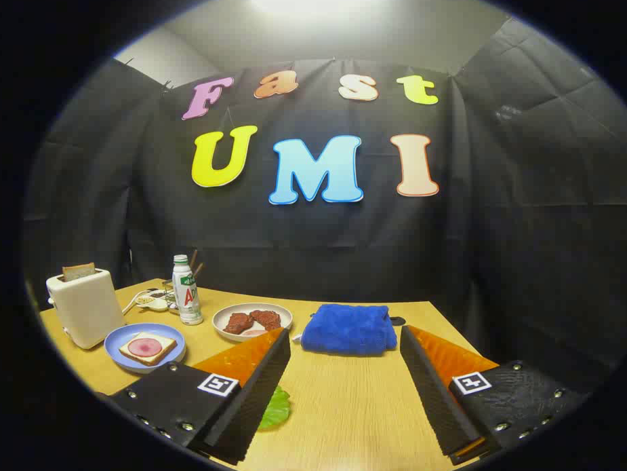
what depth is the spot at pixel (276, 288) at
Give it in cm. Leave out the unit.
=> 78.8
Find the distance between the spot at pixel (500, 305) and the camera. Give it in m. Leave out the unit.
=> 0.482
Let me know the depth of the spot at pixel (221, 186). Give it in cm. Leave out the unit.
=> 81.0
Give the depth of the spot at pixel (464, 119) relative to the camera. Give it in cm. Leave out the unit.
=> 59.0
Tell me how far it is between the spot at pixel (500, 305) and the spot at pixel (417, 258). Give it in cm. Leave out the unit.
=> 37.2
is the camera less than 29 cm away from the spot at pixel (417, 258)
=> no
